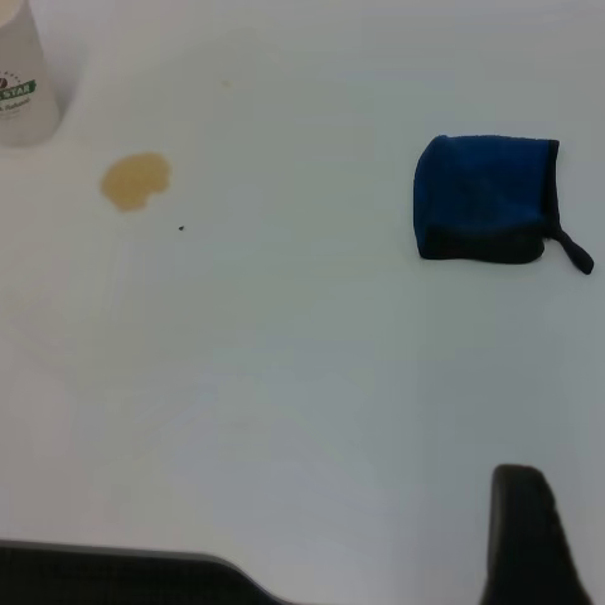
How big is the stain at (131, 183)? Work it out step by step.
Physical span ≈ 5.6 cm
Opposite edges: (111, 200), (163, 158)
Span in the image = √((163 − 111)² + (200 − 158)²) = 67 px
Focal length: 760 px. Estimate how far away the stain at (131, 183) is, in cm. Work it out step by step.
Distance from the camera = focal length × physical span / span in the image = 760 × 5.6 / 67 = 63.5 cm
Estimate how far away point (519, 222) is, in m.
0.59
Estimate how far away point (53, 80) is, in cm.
68.4
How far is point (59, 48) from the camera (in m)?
0.70
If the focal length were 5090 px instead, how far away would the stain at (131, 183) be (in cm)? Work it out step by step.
Distance from the camera = focal length × physical span / span in the image = 5090 × 5.6 / 67 = 425.4 cm
